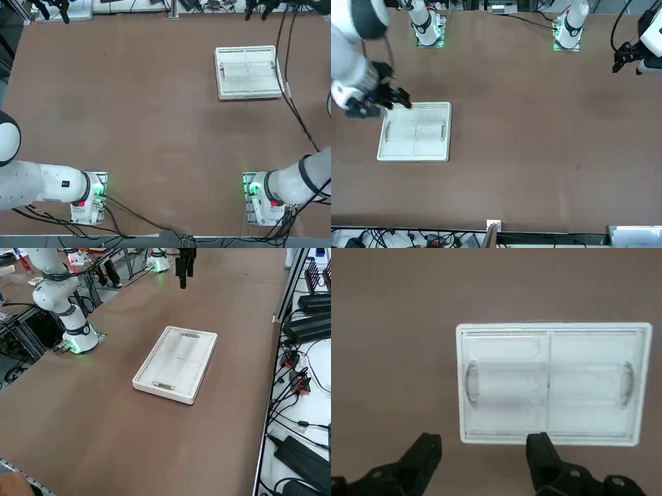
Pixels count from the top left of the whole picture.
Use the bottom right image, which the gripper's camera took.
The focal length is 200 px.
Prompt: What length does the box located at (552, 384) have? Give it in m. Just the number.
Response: 0.424

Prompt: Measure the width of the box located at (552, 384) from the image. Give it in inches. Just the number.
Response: 11.1

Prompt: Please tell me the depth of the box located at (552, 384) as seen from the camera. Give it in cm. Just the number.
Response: 45.6

